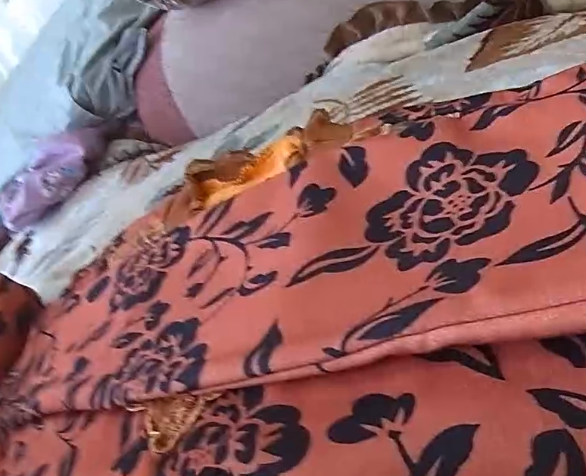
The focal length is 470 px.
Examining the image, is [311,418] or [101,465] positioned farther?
[101,465]

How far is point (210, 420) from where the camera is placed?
16.7 centimetres

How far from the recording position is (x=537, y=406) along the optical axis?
0.102 meters

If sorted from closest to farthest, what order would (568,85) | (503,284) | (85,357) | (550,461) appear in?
(550,461)
(503,284)
(568,85)
(85,357)

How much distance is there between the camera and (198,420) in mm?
170

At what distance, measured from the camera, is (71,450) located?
210 millimetres

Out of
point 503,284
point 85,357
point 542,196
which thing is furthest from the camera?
point 85,357

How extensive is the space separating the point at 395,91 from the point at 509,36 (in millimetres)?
119

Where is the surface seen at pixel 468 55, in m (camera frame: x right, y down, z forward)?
(0.135, -0.159, 0.354)

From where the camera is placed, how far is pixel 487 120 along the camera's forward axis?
206mm

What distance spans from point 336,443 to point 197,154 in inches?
17.34

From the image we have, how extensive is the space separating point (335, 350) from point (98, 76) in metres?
0.651

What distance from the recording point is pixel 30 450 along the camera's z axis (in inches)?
9.27

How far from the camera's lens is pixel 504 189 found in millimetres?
163

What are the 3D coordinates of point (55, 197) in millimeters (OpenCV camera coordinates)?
(-368, -78, 651)

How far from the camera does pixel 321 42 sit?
50.4 centimetres

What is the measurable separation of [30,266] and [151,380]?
53.2cm

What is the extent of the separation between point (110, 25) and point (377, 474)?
762 millimetres

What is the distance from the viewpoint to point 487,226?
15.3 centimetres

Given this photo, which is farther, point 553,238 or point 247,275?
point 247,275

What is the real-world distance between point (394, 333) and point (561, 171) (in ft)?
0.291

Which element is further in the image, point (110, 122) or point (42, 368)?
point (110, 122)

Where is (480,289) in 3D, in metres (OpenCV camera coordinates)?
(0.055, 0.015, 0.129)
